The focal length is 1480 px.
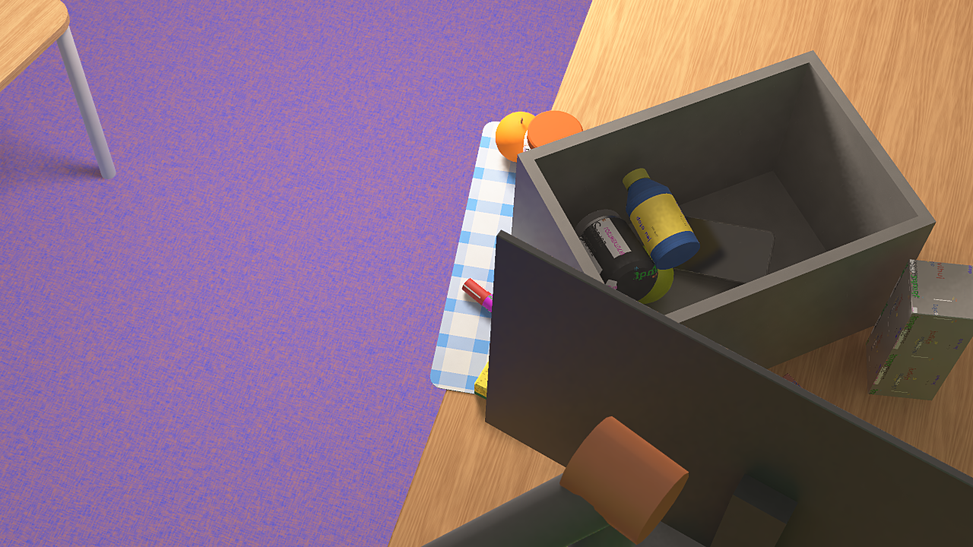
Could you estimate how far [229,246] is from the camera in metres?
2.786

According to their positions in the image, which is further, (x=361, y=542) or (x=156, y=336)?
(x=156, y=336)

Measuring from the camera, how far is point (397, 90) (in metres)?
2.989

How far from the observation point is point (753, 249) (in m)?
1.784

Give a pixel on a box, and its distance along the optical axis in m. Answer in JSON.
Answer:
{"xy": [920, 330], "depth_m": 1.609}

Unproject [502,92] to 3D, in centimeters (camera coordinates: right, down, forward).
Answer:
(3.3, -36.6, 299.4)

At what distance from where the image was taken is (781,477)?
53.31 inches

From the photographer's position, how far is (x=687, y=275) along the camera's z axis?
71.56 inches

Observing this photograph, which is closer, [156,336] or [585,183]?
[585,183]

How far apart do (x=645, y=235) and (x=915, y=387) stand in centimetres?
36.5

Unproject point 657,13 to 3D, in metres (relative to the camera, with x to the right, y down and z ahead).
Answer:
(0.235, -0.358, 2.041)

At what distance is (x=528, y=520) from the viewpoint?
1.071 m

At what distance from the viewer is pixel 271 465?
100.72 inches

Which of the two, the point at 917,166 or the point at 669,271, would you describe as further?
the point at 917,166

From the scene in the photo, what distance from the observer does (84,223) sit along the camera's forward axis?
280.4 centimetres

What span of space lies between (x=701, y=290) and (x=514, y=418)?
353mm

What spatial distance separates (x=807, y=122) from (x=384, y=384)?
3.632ft

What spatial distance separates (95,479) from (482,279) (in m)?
1.042

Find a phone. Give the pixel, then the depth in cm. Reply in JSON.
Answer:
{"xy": [729, 251], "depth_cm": 179.2}
